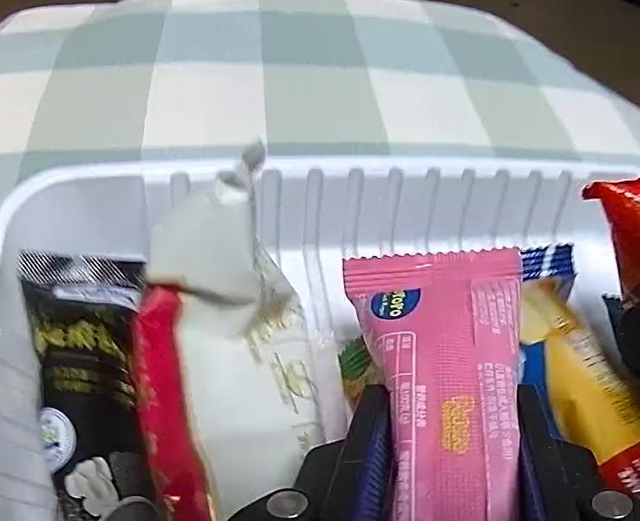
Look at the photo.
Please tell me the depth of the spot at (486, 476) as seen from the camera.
95 millimeters.
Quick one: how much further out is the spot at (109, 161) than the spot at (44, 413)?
68 millimeters.
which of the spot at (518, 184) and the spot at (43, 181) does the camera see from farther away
The spot at (518, 184).
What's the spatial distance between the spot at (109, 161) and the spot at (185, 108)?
43 millimeters.
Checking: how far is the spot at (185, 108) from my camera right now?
231 millimeters.
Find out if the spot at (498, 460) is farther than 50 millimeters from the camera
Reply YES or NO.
YES.
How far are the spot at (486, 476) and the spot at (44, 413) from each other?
125 millimeters.
